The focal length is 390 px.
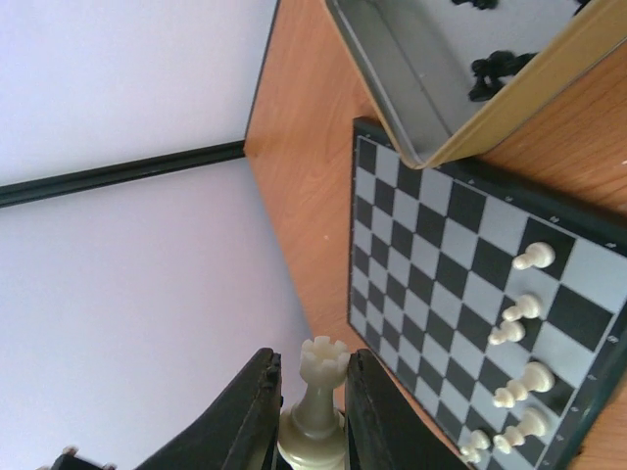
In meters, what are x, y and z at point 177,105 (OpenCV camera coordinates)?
(-0.236, -0.223, 0.664)

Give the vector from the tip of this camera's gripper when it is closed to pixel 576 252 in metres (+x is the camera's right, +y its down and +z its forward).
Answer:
(0.149, -0.022, 0.121)

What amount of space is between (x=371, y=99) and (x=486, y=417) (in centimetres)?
27.8

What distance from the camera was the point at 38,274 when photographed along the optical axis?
2.248 ft

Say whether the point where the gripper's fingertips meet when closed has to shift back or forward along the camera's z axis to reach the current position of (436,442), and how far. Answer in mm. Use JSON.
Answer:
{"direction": "back", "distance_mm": 42}

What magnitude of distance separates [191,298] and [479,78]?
0.645 m

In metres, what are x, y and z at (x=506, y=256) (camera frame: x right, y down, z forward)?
(0.132, 0.016, 0.260)

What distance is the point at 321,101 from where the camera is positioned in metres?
0.466

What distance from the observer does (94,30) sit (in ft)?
1.547

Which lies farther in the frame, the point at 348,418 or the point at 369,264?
the point at 369,264

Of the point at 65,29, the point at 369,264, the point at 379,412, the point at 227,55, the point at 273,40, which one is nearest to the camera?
the point at 379,412

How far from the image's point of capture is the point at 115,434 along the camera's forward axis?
63.6 centimetres

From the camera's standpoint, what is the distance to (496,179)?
25.4cm

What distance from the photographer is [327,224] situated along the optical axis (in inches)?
21.39

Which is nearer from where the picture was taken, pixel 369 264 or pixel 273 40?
pixel 369 264

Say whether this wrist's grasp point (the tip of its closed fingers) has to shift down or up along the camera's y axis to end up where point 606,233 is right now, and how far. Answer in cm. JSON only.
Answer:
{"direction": "up", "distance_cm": 3.2}

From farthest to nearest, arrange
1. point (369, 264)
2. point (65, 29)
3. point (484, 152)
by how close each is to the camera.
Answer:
1. point (65, 29)
2. point (369, 264)
3. point (484, 152)

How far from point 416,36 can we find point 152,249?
2.076 ft

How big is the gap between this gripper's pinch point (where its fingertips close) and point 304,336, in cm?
70.0

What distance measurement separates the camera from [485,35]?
0.248 meters

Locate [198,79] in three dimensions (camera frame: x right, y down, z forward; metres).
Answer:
(-0.188, -0.251, 0.625)

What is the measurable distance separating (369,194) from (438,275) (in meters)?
0.110

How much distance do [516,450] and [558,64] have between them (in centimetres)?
28.2

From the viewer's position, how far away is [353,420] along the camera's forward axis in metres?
0.082

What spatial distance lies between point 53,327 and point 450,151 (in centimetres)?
72.1

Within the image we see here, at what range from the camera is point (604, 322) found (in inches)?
8.34

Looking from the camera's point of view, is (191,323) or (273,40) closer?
(273,40)
